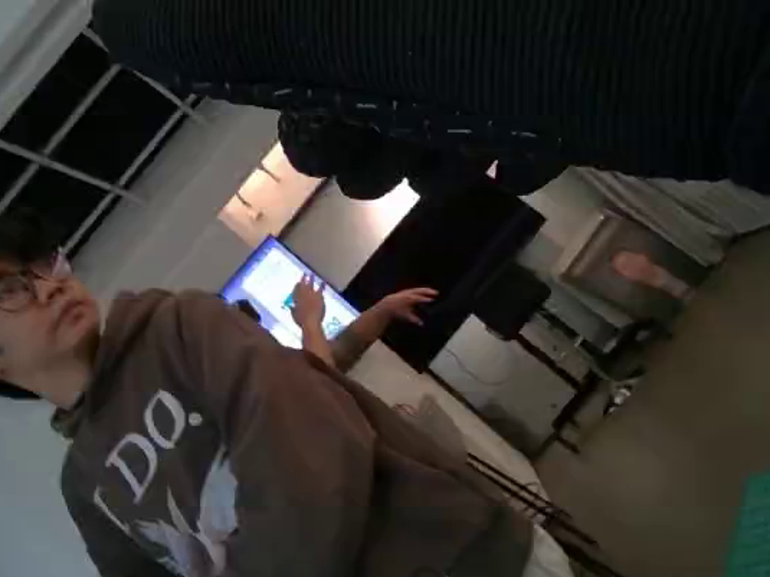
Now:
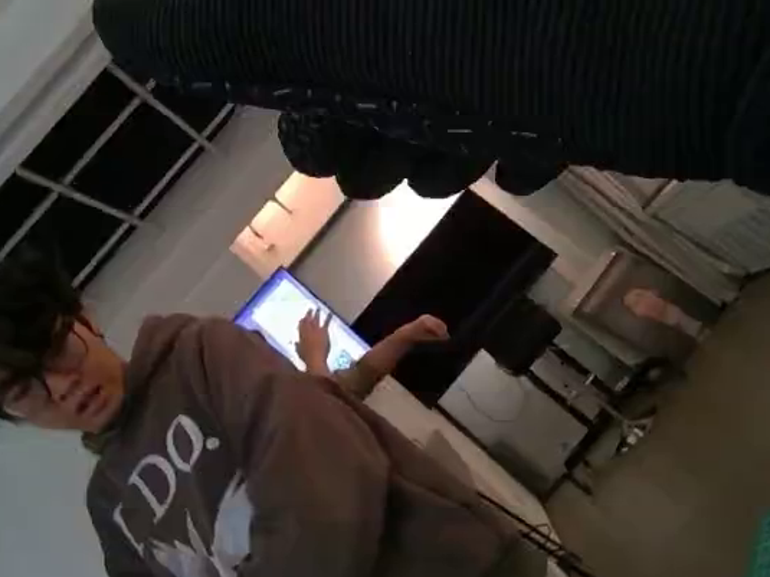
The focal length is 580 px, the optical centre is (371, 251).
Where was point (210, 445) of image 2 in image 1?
[193, 421]
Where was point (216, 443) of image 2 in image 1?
[199, 419]
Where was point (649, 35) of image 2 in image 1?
on the gripper
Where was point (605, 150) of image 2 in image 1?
on the gripper
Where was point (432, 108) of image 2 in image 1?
on the gripper
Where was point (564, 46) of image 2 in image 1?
on the gripper
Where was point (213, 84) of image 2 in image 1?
on the gripper
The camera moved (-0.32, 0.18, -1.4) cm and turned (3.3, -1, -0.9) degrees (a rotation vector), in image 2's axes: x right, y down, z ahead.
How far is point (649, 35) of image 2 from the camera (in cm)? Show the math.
Same point in image 1: it moves with the camera, so can't triangulate
Depth ≈ 5.7 cm
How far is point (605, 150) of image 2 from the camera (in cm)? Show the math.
Same point in image 1: it moves with the camera, so can't triangulate
Depth ≈ 6.4 cm
